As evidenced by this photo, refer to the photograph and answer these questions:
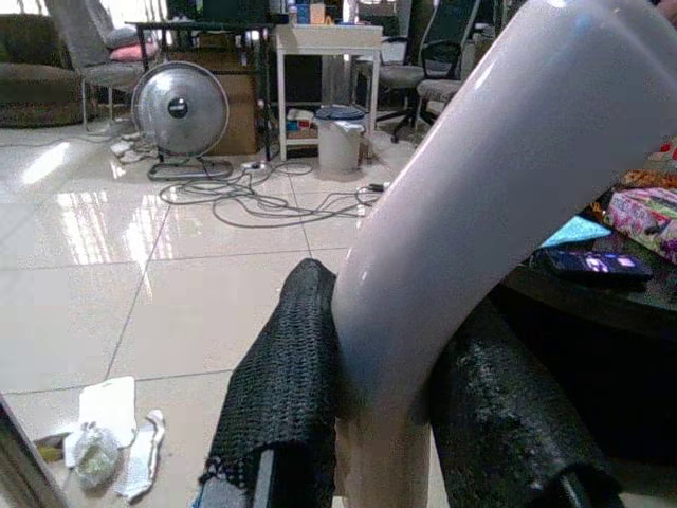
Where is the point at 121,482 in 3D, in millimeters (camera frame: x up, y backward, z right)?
(-408, -766, -385)

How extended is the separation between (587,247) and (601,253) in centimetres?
5.1

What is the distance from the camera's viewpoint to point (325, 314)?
0.078 m

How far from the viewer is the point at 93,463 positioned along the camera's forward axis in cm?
76.9

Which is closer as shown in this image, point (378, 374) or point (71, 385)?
point (378, 374)

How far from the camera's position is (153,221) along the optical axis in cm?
166.9

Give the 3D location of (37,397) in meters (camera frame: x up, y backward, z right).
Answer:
(-0.312, -0.925, -0.643)

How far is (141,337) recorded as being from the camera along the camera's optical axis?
1097mm

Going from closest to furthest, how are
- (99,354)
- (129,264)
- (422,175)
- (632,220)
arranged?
1. (422,175)
2. (632,220)
3. (99,354)
4. (129,264)

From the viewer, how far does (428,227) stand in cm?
6.5

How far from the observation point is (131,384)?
0.959 metres

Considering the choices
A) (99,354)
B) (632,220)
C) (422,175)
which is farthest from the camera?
(99,354)

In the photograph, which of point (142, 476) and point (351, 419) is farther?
point (142, 476)

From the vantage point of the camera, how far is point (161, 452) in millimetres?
823

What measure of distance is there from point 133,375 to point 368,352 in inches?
41.90

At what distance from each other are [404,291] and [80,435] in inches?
38.66

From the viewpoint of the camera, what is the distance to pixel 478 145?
6.2 cm

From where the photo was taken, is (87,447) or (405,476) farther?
(87,447)

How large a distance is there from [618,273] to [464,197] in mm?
688

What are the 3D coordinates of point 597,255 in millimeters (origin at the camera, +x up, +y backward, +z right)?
(-7, -670, 402)

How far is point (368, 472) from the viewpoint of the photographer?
3.23 inches

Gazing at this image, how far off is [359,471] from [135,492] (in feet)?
2.777
